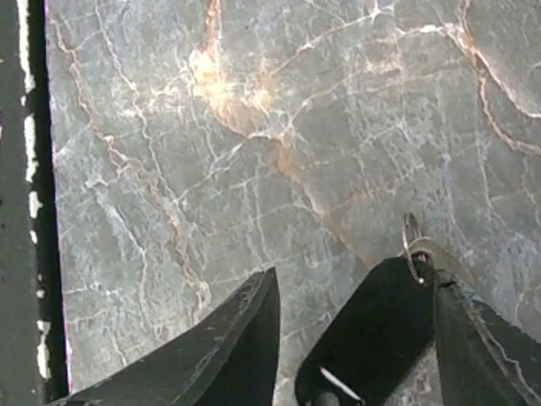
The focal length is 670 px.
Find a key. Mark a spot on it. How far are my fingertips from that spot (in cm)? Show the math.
Where the fingertips would meet: at (355, 284), depth ≈ 15.0 cm
Key: at (372, 345), depth ≈ 16.2 cm
Ahead = object depth - fingertip depth = 16.2 - 15.0 = 1.2 cm
Right of the fingertips ≈ 0.4 cm
Down from the fingertips ≈ 1.6 cm
Total distance = √(ahead² + right² + down²) = √(1.2² + 0.4² + 1.6²) = 2.0 cm
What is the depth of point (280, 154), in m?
0.169
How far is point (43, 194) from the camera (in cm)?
17.6
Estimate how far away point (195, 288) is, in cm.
17.0
